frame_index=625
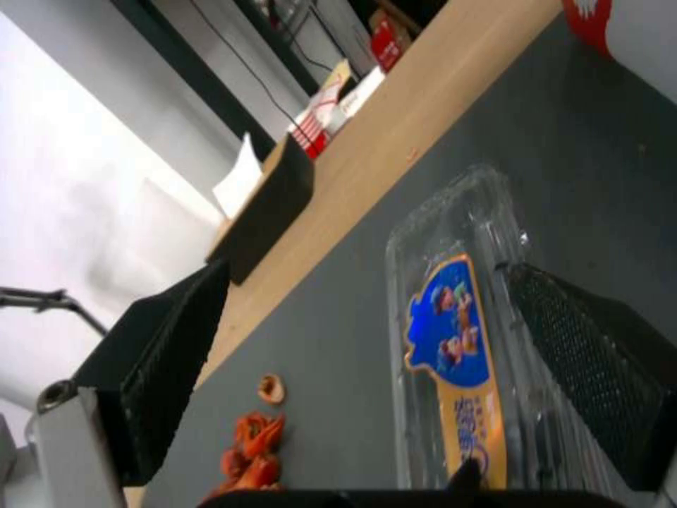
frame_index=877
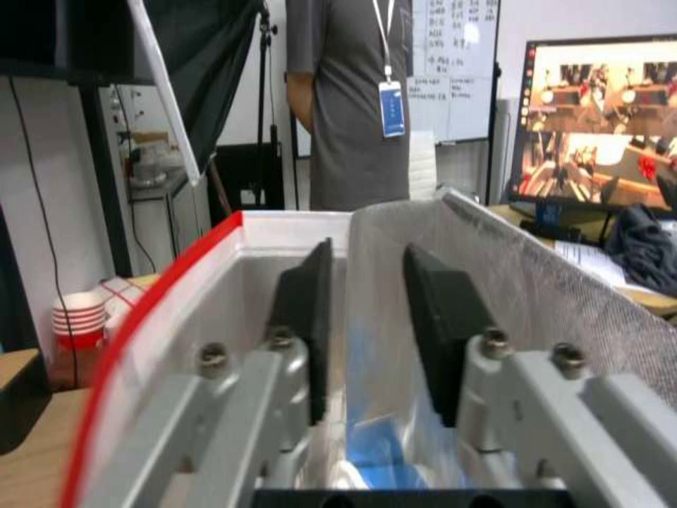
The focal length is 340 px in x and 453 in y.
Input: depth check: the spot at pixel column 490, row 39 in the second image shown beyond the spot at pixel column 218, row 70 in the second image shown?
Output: yes
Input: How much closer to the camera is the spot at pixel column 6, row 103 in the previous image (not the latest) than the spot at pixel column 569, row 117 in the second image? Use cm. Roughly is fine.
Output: 42 centimeters
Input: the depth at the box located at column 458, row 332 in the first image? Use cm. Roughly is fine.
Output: 25 centimeters
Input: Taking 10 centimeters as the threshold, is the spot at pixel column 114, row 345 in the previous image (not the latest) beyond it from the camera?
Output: no
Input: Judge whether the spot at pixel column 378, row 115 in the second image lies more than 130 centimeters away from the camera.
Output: no
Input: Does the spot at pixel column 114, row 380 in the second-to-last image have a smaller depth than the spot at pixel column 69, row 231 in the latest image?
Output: yes
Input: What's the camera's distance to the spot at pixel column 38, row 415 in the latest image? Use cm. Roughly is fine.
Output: 55 centimeters
